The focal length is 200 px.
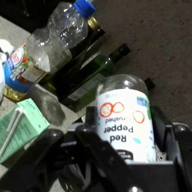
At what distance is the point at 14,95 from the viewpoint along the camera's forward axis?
46.0cm

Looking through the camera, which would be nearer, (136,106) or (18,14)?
(136,106)

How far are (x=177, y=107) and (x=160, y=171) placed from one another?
0.497m

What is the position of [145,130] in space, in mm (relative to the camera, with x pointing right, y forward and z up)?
(35, 141, -24)

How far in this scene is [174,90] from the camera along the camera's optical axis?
0.563 metres

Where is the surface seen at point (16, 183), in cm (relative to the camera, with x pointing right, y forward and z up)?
(-3.3, 8.0, -3.6)

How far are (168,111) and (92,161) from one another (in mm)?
501

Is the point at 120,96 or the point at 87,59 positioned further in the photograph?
the point at 87,59

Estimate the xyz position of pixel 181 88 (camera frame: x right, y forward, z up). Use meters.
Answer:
(0.235, 0.557, 0.021)

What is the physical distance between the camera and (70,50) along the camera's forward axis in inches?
21.10

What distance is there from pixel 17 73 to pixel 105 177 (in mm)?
398

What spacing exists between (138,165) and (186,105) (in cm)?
50.1

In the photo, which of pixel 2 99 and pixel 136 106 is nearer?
pixel 136 106

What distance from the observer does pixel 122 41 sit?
672mm

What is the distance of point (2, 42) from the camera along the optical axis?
22.10 inches

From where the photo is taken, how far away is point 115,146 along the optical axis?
0.131 meters

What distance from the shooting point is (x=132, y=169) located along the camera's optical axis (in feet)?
0.306

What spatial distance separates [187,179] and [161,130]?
6.5cm

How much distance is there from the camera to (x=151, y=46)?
24.33 inches

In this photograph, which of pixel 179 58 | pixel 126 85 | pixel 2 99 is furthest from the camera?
pixel 179 58

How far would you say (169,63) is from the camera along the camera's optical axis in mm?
582

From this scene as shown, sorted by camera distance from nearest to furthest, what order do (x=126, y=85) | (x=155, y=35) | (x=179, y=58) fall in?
(x=126, y=85), (x=179, y=58), (x=155, y=35)

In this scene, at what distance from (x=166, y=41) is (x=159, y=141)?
52.2 cm
